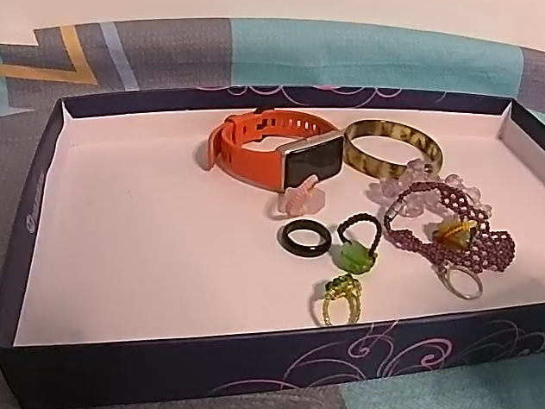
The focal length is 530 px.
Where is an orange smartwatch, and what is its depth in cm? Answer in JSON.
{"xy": [281, 168], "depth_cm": 25.0}
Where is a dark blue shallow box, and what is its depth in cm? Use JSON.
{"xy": [56, 367], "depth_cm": 15.4}
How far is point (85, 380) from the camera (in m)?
0.160
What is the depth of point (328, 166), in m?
0.266
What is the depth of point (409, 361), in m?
0.174
